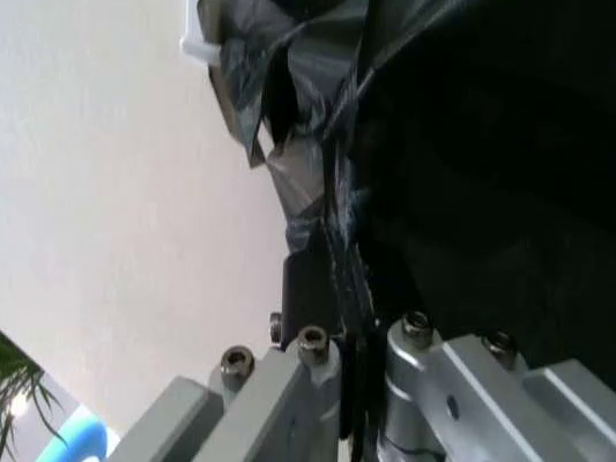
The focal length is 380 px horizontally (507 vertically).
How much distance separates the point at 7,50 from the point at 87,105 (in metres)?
0.081

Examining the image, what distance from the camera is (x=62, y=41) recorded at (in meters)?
0.238

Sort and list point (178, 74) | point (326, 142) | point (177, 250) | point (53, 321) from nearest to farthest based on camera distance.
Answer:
point (326, 142) → point (178, 74) → point (177, 250) → point (53, 321)

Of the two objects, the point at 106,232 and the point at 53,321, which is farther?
the point at 53,321

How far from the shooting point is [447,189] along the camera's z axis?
0.161 meters

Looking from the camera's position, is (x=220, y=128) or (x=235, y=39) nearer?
(x=235, y=39)

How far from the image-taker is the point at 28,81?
27.4 cm

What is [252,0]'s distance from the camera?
149 mm

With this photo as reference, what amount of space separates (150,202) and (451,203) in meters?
0.203

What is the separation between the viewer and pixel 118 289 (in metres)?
0.351

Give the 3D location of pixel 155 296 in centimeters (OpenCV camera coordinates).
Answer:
(-13.4, 4.3, 32.2)

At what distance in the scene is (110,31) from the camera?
0.214 metres

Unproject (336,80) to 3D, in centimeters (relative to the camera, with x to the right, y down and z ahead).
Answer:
(1.0, -4.0, 13.4)

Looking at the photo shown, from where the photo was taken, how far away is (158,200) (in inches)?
10.27

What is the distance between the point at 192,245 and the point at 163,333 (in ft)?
0.375

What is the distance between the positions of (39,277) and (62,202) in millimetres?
158

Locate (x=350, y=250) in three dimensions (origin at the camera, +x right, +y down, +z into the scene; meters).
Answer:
(0.014, 0.005, 0.127)

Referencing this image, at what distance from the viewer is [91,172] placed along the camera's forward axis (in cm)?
28.7

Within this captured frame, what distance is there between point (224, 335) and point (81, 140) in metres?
0.156

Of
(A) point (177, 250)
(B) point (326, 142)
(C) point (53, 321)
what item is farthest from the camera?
(C) point (53, 321)

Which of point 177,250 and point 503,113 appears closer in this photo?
point 503,113

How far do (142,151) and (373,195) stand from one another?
17.8 cm

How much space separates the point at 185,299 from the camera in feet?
0.985
